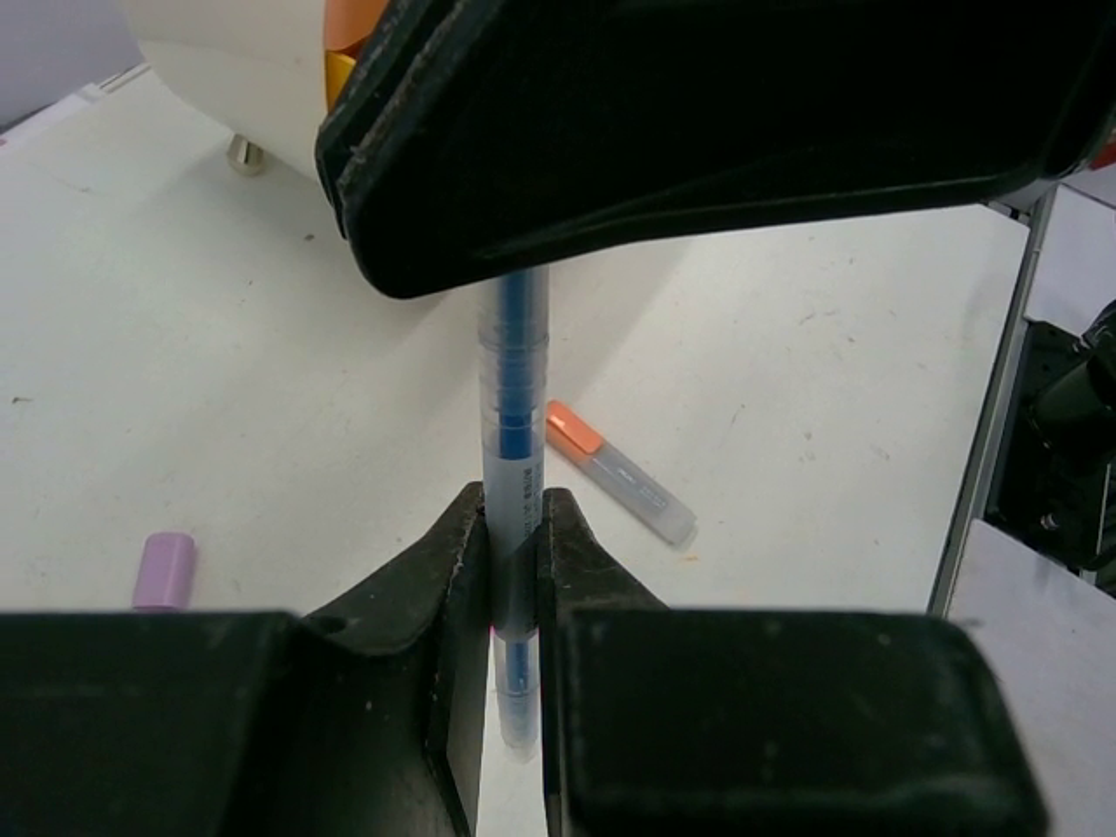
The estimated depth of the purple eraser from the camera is 35.2 centimetres.
